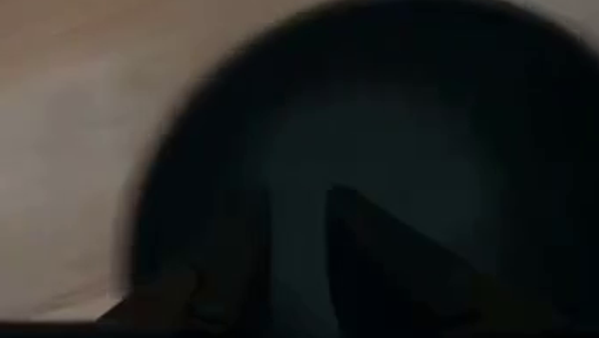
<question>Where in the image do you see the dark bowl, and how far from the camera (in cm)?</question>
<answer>(420, 148), 21.4 centimetres</answer>
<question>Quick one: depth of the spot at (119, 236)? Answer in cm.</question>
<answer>22.7 centimetres</answer>
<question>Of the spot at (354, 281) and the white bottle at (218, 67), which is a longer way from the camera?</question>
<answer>not found</answer>
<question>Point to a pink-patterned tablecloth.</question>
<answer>not in view</answer>
